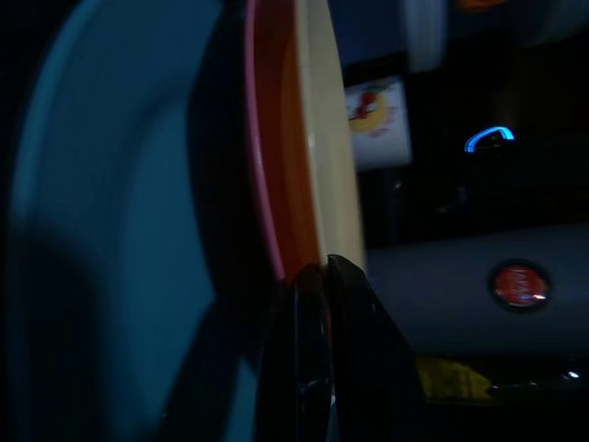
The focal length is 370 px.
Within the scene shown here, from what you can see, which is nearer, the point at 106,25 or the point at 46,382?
the point at 46,382

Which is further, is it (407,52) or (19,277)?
(407,52)

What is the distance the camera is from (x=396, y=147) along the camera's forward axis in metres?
0.34

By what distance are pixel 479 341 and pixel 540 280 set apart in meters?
0.08

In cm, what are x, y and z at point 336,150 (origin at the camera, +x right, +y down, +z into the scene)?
(2.8, -4.5, 25.9)

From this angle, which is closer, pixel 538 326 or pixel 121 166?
pixel 121 166

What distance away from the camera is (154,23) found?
0.11 m

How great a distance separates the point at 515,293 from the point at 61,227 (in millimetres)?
367

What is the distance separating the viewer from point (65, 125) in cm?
7.1

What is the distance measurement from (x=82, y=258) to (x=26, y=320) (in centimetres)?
1.7

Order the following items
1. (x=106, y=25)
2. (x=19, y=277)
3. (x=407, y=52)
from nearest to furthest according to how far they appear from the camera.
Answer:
(x=19, y=277) → (x=106, y=25) → (x=407, y=52)

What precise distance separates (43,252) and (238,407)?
7.8 centimetres

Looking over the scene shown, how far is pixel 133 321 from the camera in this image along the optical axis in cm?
8.9

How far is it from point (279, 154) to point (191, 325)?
0.06 m

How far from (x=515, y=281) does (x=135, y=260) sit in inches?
13.70

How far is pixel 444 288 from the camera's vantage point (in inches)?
14.09

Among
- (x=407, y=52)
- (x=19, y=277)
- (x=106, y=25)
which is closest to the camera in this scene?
(x=19, y=277)

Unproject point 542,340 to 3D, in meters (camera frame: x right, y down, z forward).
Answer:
(0.217, 0.110, 0.326)

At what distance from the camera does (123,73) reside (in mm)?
94

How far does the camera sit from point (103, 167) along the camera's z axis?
8.4 centimetres

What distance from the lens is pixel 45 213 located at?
6.5cm

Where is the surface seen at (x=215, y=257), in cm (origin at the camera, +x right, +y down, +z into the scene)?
(-2.8, 1.5, 12.9)

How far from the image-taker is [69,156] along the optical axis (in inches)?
2.84
